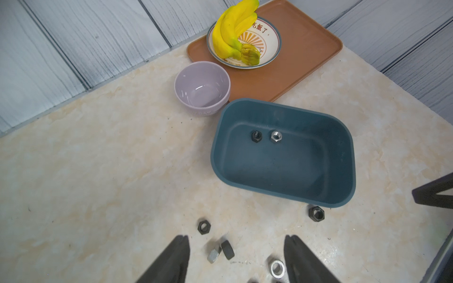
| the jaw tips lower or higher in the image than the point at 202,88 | lower |
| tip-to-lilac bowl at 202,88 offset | left: 68 mm; up: 40 mm; forward: 323 mm |
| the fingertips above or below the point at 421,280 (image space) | above |
